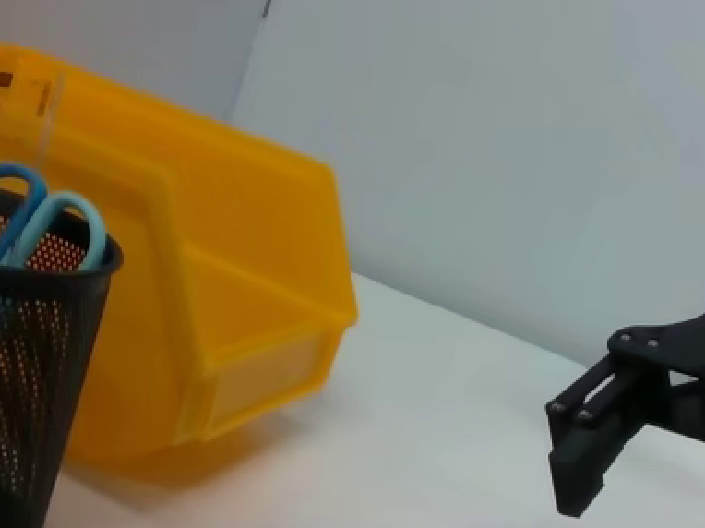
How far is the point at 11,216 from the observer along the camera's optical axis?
0.357m

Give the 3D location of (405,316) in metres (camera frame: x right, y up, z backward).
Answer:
(0.037, -0.037, -0.793)

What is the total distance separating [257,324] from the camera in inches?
20.56

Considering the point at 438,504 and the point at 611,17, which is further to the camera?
the point at 611,17

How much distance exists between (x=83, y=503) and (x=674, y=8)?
1.830 ft

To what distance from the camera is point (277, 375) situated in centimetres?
46.5

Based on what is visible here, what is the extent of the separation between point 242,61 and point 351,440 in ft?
1.400

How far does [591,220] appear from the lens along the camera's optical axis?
819mm

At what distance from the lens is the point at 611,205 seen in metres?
0.812

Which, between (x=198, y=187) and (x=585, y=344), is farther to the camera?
(x=585, y=344)

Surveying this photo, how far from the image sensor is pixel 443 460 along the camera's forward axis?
55.4 centimetres

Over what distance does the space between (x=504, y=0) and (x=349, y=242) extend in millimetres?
219

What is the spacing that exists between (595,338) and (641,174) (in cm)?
12.5

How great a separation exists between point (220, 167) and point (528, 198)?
0.361 metres

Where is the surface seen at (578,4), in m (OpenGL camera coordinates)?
(0.161, 0.185, -0.801)

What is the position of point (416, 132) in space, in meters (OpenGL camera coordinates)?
(0.048, 0.101, -0.854)

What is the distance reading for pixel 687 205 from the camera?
0.794 m

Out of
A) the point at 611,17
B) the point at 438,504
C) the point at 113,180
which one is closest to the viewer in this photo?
the point at 113,180

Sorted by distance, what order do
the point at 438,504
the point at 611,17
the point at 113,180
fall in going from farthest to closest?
1. the point at 611,17
2. the point at 438,504
3. the point at 113,180

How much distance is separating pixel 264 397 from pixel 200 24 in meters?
0.408

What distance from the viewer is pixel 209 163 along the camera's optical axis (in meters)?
0.529

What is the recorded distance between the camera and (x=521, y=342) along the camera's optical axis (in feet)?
2.712
